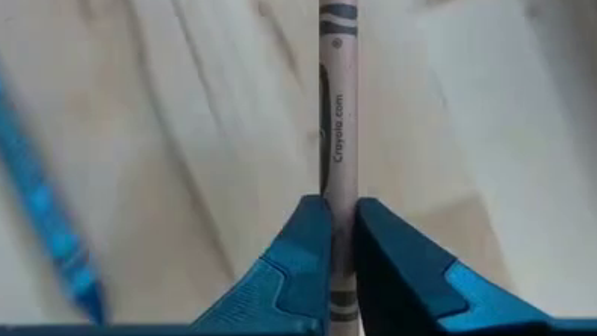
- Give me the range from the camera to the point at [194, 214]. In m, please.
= 0.142
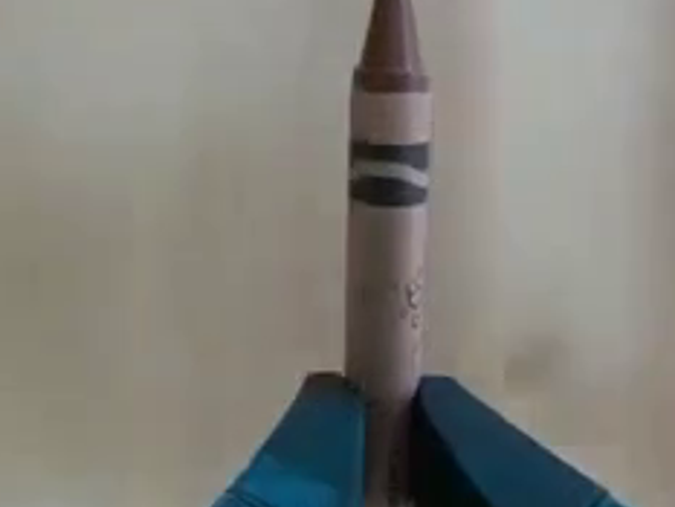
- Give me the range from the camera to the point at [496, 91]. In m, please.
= 0.143
